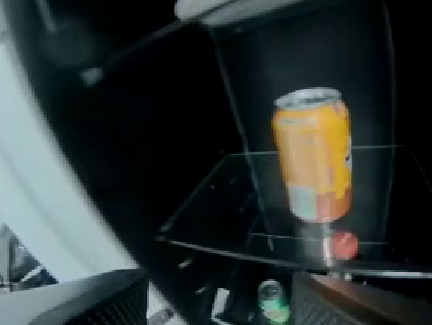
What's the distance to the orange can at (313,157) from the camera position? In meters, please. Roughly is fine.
0.18 meters

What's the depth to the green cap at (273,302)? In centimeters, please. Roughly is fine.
44 centimeters

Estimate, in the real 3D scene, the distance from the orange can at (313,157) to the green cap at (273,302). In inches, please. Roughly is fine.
16 inches

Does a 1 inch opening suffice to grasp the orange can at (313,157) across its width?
no

